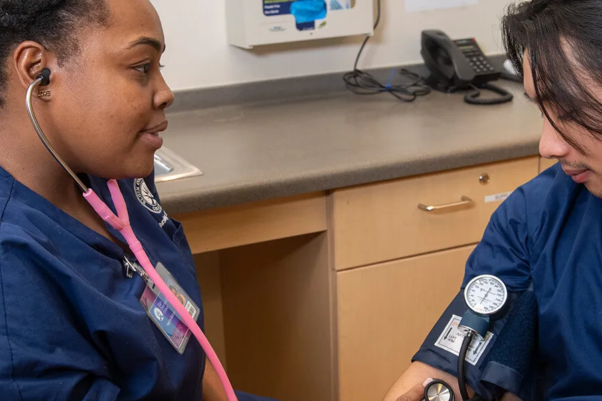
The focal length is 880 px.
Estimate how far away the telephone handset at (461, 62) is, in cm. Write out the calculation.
Edges: (421, 32), (512, 99)
Physical span ≈ 29.1 cm
Span in pixels = sqrt((512 - 421)^2 + (99 - 32)^2) = 113 px
Depth = focal length * physical span / span in pixels = 880 * 29.1 / 113 = 226.6 cm
